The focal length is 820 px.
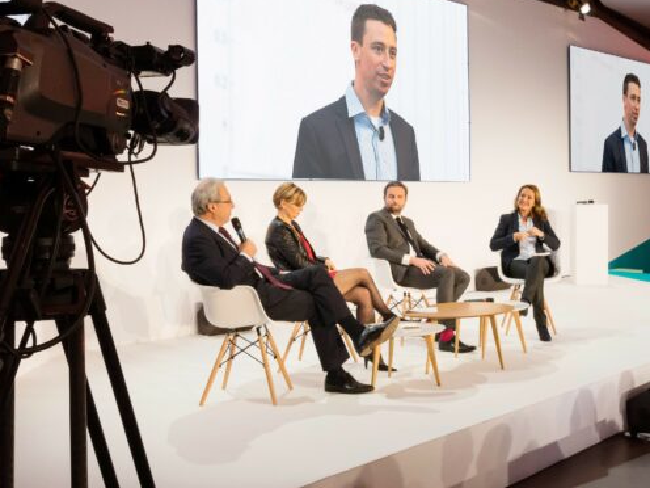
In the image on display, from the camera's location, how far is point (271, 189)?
19.5 ft

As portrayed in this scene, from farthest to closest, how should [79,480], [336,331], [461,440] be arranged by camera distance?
[336,331]
[461,440]
[79,480]

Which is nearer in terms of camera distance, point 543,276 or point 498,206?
point 543,276

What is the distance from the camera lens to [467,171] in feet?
24.5

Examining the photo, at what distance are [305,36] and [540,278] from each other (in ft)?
8.36

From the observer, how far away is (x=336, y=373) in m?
3.76

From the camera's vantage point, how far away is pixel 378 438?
3.07 m

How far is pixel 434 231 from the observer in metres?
7.16

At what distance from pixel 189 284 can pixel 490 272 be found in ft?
7.15

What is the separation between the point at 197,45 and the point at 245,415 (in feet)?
9.59

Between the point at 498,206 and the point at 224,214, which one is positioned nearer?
the point at 224,214

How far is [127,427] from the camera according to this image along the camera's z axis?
1.56 metres

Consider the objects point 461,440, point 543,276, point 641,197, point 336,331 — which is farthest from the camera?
point 641,197

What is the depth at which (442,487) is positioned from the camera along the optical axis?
3103mm

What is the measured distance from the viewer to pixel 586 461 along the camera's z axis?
373 centimetres

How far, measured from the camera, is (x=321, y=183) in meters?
6.25

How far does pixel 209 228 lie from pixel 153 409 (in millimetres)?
792

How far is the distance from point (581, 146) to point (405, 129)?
115 inches

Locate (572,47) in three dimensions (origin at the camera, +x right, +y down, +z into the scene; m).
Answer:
(2.70, -2.14, 8.66)

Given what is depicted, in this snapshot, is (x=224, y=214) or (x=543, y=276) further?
(x=543, y=276)

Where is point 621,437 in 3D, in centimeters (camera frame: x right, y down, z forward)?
(150, 97, 408)

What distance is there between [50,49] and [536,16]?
305 inches

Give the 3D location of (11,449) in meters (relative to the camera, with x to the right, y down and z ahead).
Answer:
(-0.50, 0.33, 1.39)
